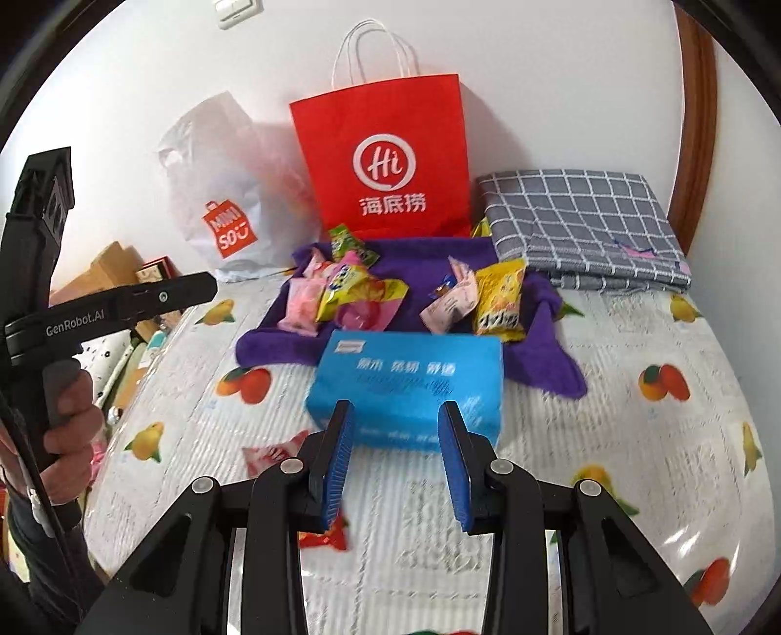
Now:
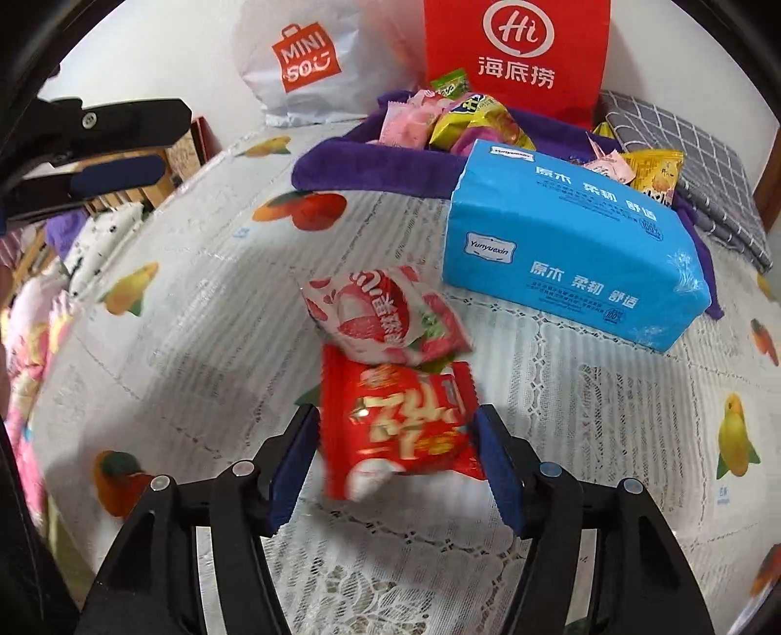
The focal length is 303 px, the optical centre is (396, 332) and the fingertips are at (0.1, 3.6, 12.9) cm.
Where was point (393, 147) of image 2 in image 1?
[292, 332]
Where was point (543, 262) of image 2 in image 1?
[365, 428]
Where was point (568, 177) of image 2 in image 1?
[383, 360]
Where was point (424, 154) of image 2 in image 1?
[310, 339]
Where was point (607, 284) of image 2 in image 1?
[412, 433]
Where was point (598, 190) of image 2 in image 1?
[404, 365]
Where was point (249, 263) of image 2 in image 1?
[220, 429]
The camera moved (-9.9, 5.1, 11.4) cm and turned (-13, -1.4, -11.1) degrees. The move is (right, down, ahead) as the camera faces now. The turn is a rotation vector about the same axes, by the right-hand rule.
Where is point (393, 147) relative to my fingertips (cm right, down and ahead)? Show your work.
In image 1: (292, 332)
Lens distortion: too large to triangulate
Estimated depth ≈ 19.9 cm
Right of the camera ≈ -0.2 cm
Down from the camera ≈ -14.0 cm
Offset = (right, down, depth) − fingertips = (-0.2, -14.0, 19.9) − (0.1, 3.6, 12.9) = (-0.3, -17.6, 7.0) cm
Between the fingers? no
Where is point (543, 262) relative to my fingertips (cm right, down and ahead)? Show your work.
In image 1: (365, 428)
Lens distortion: too large to triangulate
Estimated depth ≈ 13.1 cm
Right of the camera ≈ 7.1 cm
Down from the camera ≈ -3.4 cm
Offset = (right, down, depth) − fingertips = (7.1, -3.4, 13.1) − (0.1, 3.6, 12.9) = (7.0, -7.0, 0.2) cm
Between the fingers? no
